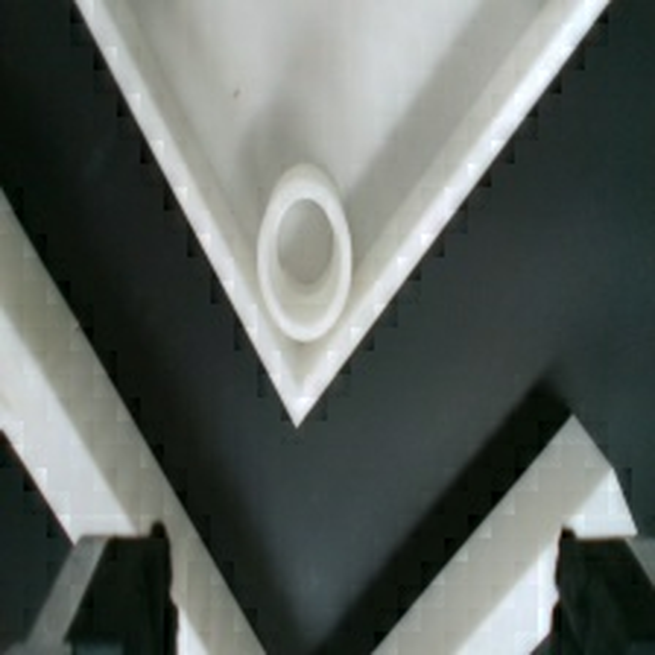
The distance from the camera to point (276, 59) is 17.7 centimetres.
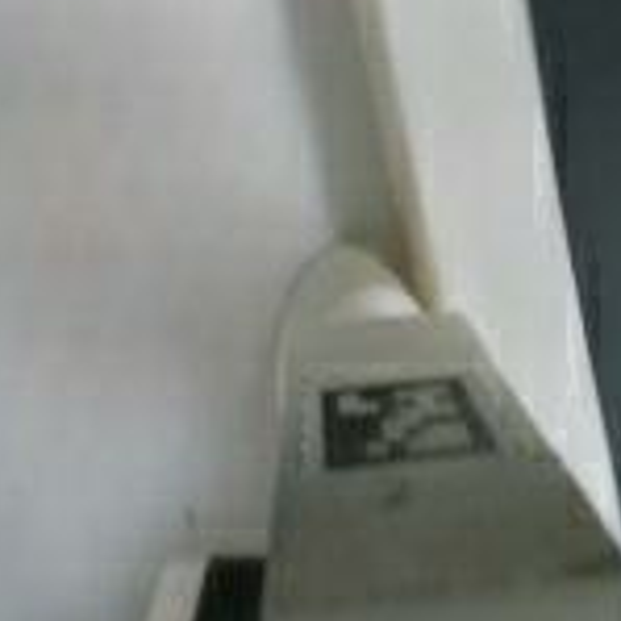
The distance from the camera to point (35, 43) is 14.0 centimetres.
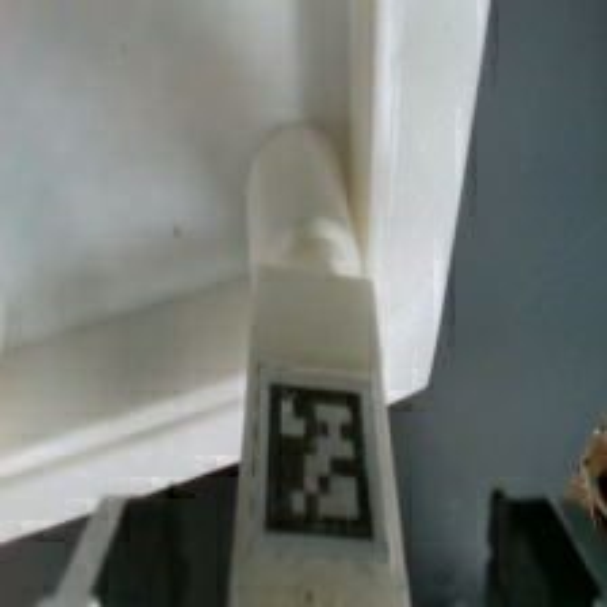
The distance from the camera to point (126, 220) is 14.4 centimetres.
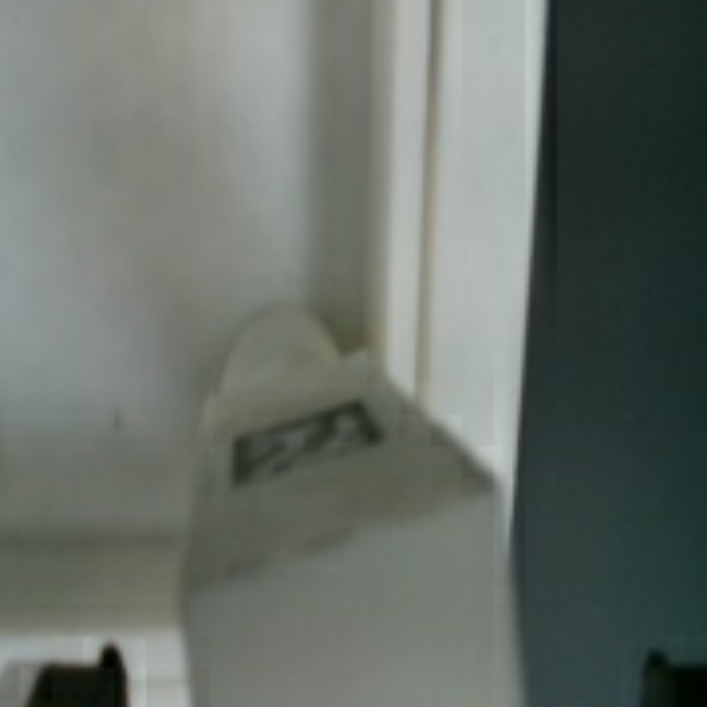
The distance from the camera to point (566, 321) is 16.8 centimetres.
